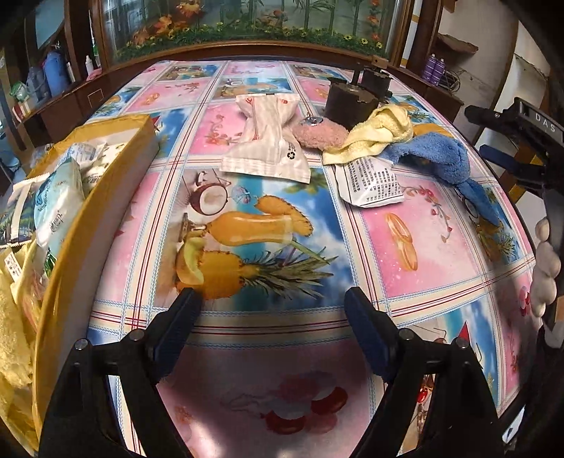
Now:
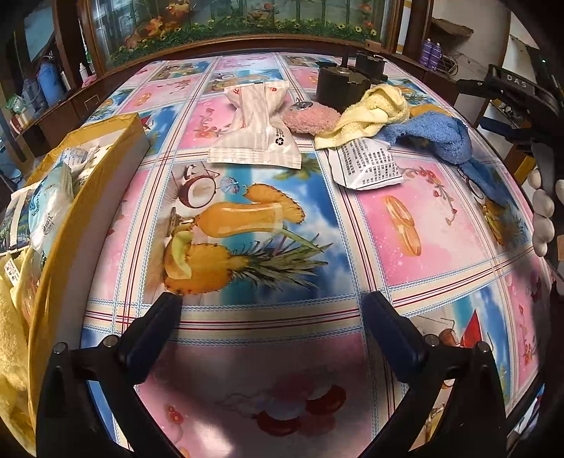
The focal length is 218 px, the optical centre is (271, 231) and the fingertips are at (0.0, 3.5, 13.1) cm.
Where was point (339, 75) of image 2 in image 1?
[349, 94]
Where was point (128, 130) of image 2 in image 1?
[141, 131]
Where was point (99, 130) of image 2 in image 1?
[109, 128]
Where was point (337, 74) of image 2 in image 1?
[347, 92]
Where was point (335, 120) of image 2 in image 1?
[343, 137]
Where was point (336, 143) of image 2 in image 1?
[343, 160]
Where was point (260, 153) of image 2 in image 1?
[272, 165]
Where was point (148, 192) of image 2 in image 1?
[159, 196]
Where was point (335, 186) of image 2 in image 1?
[341, 202]
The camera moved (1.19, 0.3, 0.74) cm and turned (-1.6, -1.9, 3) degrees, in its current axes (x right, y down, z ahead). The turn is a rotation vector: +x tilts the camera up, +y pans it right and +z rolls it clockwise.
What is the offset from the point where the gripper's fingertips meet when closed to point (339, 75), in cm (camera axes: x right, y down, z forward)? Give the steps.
Same point in image 1: (349, 94)
Lens distortion: significant, but it mostly cancels in the depth
Corrected for the turn = (349, 94) rotated by (1.6, 1.9, -3) degrees = (351, 79)
Parallax in x = 351 − 339 = 12 px
Pixels from centre = 351 − 271 = 80 px
Depth = (focal length × move right − pixels from centre × move ahead) / parallax = (218 × 1.19 − 80 × 0.74) / 12 = (259.42 − 59.2) / 12 = 200.22 / 12 = 16.7 cm
Right of the camera ≈ 6.7 cm
Down from the camera ≈ -15.3 cm
From the fingertips = (right, down, depth) − fingertips = (6.7, -15.3, 16.7) − (0.0, 3.5, 13.1) = (6.7, -18.8, 3.6) cm
Between the fingers? no
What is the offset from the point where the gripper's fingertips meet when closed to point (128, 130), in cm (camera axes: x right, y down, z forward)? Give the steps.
Same point in image 1: (141, 131)
Lens distortion: too large to triangulate
Depth by eye ≈ 14.8 cm
Right of the camera ≈ -12.7 cm
Down from the camera ≈ -9.0 cm
From the fingertips = (right, down, depth) − fingertips = (-12.7, -9.0, 14.8) − (0.0, 3.5, 13.1) = (-12.7, -12.5, 1.7) cm
Between the fingers? no
